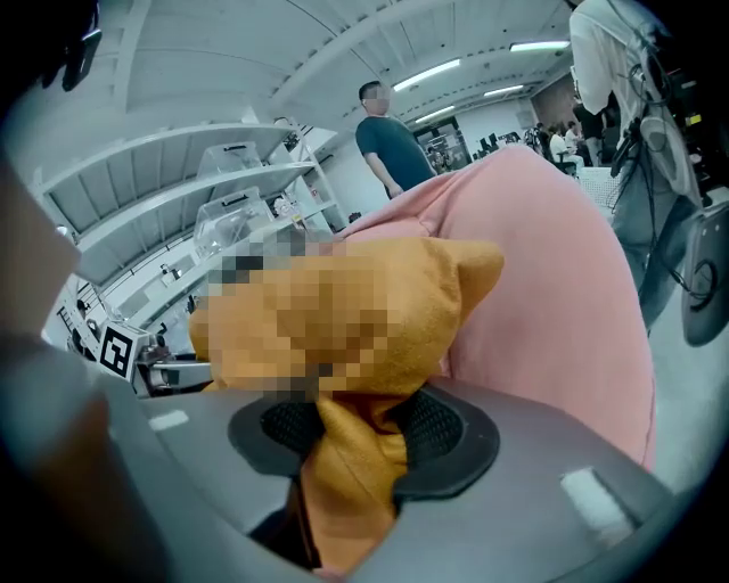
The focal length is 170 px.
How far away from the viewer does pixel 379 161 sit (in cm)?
111.1

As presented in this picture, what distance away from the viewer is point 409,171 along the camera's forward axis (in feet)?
3.71

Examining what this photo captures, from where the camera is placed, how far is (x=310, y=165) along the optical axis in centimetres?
137.5

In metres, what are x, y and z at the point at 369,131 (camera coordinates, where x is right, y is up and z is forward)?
(0.053, 1.201, 1.063)

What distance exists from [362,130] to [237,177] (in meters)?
0.99

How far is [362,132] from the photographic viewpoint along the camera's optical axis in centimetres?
108.6

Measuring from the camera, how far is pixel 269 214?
107.3 centimetres

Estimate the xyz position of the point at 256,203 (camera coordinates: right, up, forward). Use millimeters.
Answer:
(-705, 561, 980)

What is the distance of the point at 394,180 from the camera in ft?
3.83

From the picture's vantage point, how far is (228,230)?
0.85 meters

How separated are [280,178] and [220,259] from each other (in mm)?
969

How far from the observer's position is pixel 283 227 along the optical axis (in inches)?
43.13

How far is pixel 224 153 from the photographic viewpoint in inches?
32.44

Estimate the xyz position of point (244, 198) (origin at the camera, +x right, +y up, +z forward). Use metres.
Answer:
(-0.744, 0.559, 0.892)

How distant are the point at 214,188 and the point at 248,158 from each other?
43.6 centimetres
